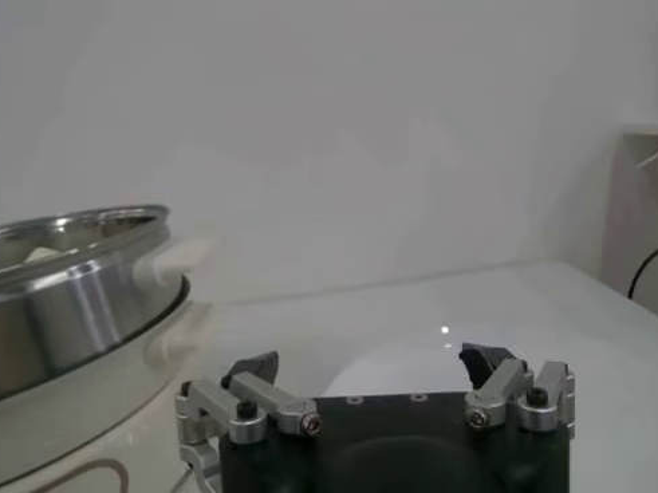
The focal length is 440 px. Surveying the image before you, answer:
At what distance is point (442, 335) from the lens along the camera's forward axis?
0.530m

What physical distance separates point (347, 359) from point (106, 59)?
0.553m

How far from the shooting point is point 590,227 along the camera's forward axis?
2.520 ft

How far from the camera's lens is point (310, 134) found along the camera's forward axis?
27.50 inches

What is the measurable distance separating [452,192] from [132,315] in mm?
558

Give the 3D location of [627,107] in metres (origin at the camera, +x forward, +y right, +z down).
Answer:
(0.718, 0.503, -0.233)

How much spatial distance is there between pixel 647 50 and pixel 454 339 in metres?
0.596

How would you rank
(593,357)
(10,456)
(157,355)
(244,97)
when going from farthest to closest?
1. (244,97)
2. (593,357)
3. (157,355)
4. (10,456)

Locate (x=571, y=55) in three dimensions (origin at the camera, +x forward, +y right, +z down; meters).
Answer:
(0.690, 0.389, -0.306)

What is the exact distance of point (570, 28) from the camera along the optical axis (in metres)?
0.680

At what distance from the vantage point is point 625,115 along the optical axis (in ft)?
2.368

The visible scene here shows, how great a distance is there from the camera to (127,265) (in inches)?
12.67

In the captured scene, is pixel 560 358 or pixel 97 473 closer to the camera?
pixel 97 473

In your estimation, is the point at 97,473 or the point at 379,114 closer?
the point at 97,473

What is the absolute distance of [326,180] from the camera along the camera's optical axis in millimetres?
719

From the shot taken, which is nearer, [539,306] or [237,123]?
[539,306]

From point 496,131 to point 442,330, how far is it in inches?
14.18

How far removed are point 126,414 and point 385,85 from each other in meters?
0.569

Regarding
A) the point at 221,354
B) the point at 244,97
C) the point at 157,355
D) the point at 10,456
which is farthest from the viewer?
the point at 244,97

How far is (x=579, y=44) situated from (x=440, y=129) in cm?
25.8

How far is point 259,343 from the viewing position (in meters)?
0.614

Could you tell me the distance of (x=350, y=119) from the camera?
2.282 ft

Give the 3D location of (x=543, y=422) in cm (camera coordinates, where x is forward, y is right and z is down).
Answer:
(13.9, 7.0, 5.7)
